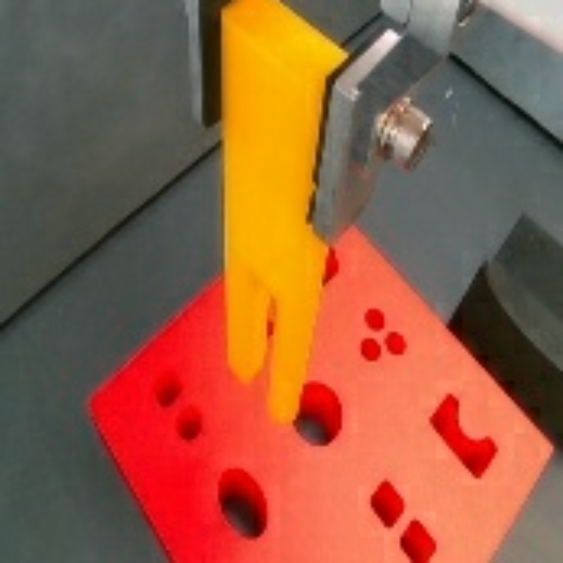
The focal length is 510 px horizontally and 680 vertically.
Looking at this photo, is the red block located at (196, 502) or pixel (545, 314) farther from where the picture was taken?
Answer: pixel (545, 314)
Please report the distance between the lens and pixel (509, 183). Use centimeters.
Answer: 53.3
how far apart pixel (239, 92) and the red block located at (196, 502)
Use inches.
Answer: 9.3
